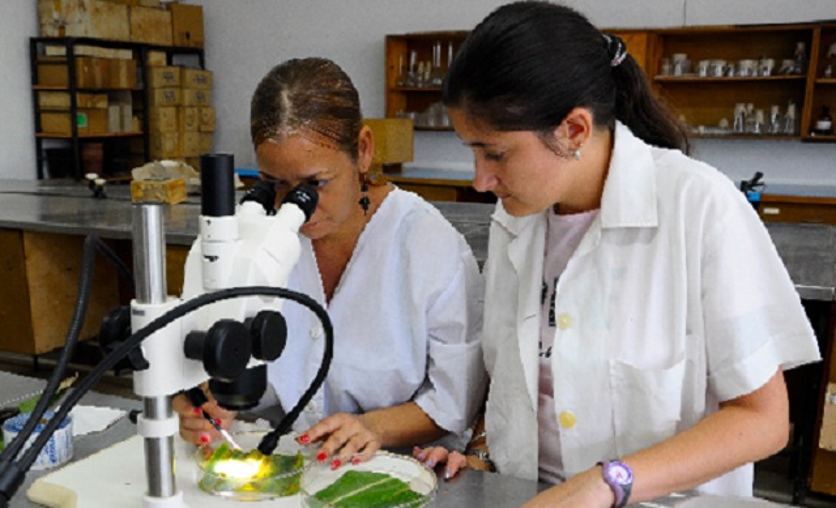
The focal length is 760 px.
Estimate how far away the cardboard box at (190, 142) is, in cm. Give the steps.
Opposite edges: (189, 131), (189, 156)
Real size ≈ 22.0 cm
Size in pixels = 156 − 131 = 25 px
Depth = focal length × real size / size in pixels = 760 × 22.0 / 25 = 668.8 cm
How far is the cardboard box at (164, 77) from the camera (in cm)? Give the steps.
Opposite edges: (148, 76), (180, 75)
Real size ≈ 26.3 cm
Size in pixels = √((180 − 148)² + (76 − 75)²) = 32 px
Depth = focal length × real size / size in pixels = 760 × 26.3 / 32 = 624.6 cm
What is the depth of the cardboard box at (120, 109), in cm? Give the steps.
Opposite edges: (119, 90), (121, 133)
Real size ≈ 33.6 cm
Size in pixels = √((121 − 119)² + (133 − 90)²) = 43 px
Depth = focal length × real size / size in pixels = 760 × 33.6 / 43 = 593.9 cm
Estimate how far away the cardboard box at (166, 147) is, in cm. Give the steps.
Opposite edges: (150, 146), (179, 146)
Real size ≈ 24.1 cm
Size in pixels = 179 − 150 = 29 px
Depth = focal length × real size / size in pixels = 760 × 24.1 / 29 = 631.6 cm
